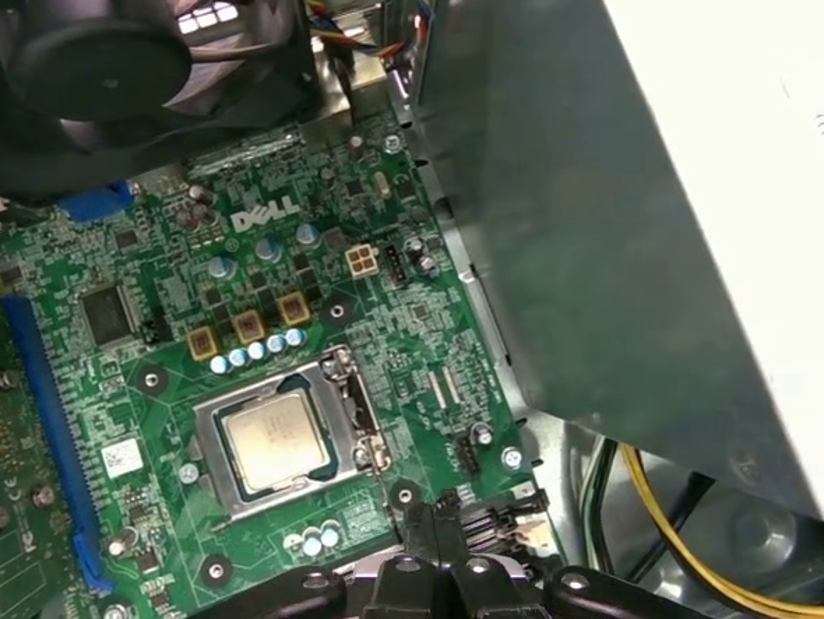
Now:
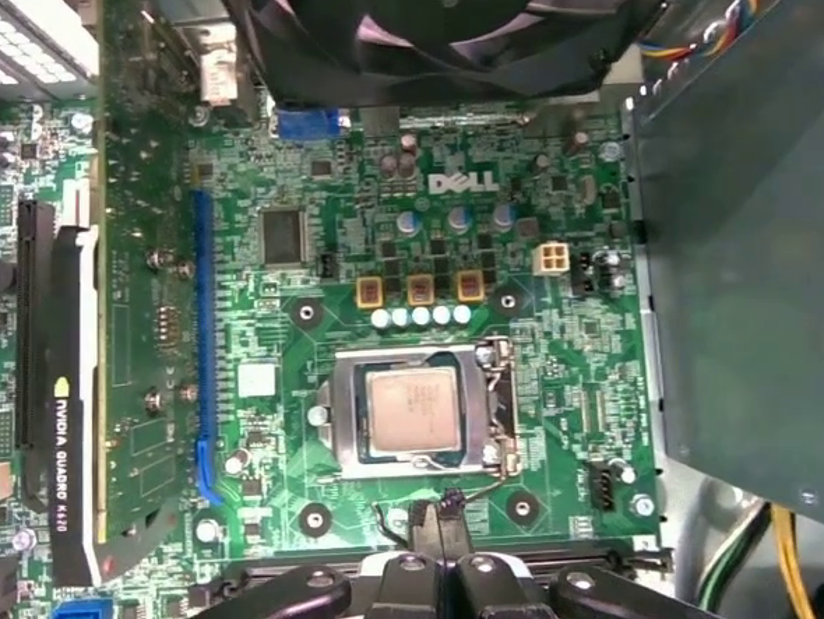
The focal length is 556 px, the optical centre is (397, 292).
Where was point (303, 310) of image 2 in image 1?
[148, 378]
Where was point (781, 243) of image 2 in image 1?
[513, 200]
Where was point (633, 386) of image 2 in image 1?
[473, 353]
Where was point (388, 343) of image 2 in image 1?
[237, 383]
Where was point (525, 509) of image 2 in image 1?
[408, 495]
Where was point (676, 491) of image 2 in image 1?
[545, 432]
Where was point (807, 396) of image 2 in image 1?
[568, 329]
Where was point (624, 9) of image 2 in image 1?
[296, 35]
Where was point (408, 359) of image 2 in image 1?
[260, 393]
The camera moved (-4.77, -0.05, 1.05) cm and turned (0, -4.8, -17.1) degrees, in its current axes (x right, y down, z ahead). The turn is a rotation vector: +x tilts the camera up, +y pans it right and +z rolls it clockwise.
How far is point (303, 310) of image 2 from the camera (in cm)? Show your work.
In image 1: (148, 378)
Lens distortion: small
With the camera's turn undone = (148, 378) rotated by (0, 4.8, 17.1) degrees = (188, 307)
Parallax in x = 188 - 303 = -115 px
Pixels from centre = 188 - 397 = -209 px
Depth = (focal length * move right - pixels from centre * move ahead) / parallax = (556 * (-4.77) - (-209) * 1.05) / (-115) = (-2652.12 - (-219.45)) / (-115) = -2432.67 / (-115) = 21.2 cm
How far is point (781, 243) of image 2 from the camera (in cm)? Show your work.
In image 1: (513, 200)
Lens distortion: small
With the camera's turn undone = (513, 200) rotated by (0, 4.8, 17.1) degrees = (585, 244)
Parallax in x = 585 - 781 = -196 px
Pixels from centre = 585 - 397 = 188 px
Depth = (focal length * move right - pixels from centre * move ahead) / parallax = (556 * (-4.77) - 188 * 1.05) / (-196) = (-2652.12 - 197.4) / (-196) = -2849.52 / (-196) = 14.5 cm
